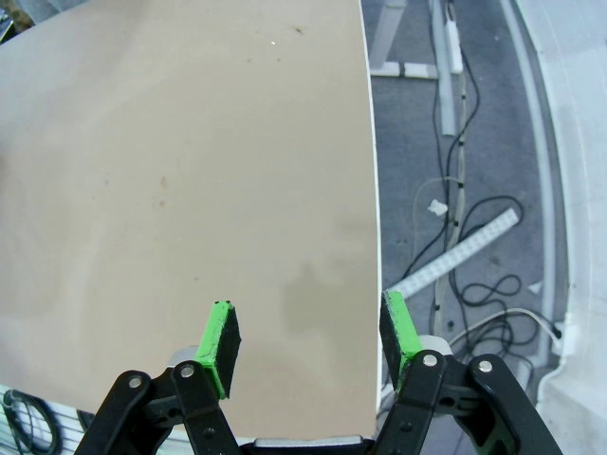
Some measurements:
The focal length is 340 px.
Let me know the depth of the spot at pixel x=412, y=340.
About 11.2 cm

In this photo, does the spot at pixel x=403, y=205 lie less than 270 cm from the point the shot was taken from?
Yes

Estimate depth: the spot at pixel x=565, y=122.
About 104.4 cm

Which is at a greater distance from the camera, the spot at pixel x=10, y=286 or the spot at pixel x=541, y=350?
The spot at pixel x=541, y=350

